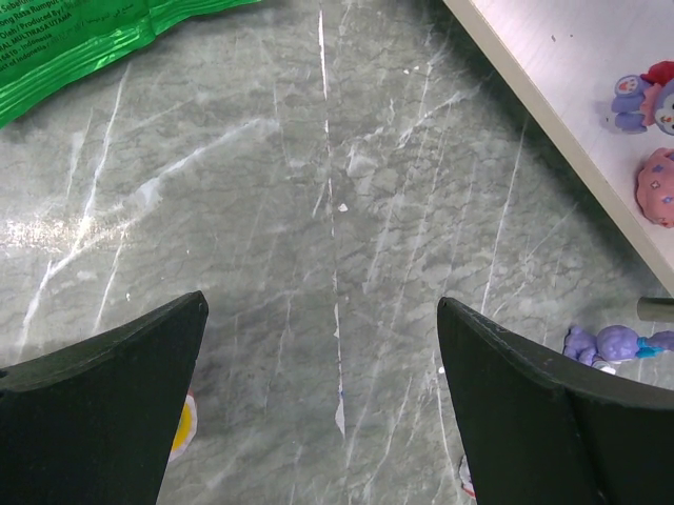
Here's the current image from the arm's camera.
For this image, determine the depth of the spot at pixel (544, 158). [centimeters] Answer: Roughly 36.8 cm.
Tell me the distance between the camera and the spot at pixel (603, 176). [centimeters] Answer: The depth is 29.9 cm.
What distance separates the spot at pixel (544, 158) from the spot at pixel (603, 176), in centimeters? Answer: About 7.6 cm, straight-line.
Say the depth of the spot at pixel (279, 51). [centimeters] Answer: Maybe 27.0 cm.
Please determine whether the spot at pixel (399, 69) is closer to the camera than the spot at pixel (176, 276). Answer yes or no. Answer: No.
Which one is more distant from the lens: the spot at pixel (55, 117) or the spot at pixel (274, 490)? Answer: The spot at pixel (274, 490) lies farther out.
